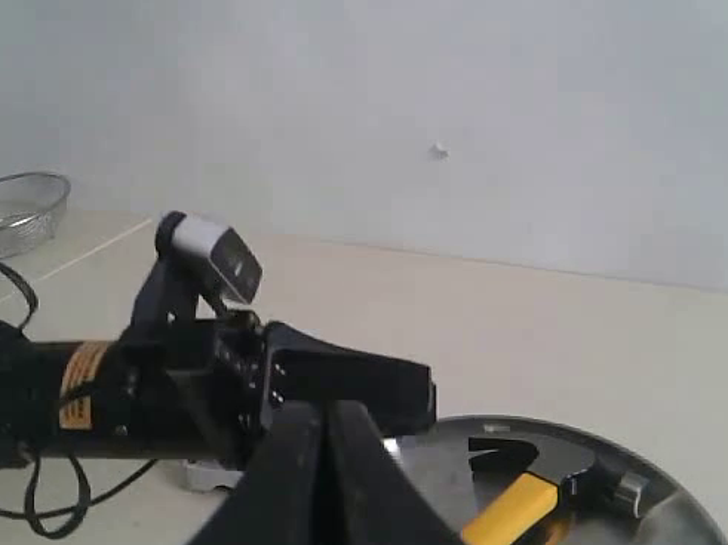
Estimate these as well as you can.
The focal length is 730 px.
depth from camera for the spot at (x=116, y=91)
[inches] It's about 34.4 inches away.
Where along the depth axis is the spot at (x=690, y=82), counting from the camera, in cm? Looks like 60.9 centimeters.
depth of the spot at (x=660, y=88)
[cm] Close to 62.1 centimeters.
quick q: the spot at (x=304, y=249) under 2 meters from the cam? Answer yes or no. Yes.
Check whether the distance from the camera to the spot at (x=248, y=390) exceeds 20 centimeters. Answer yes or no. Yes.
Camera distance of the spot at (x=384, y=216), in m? Roughly 0.820 meters from the viewpoint.
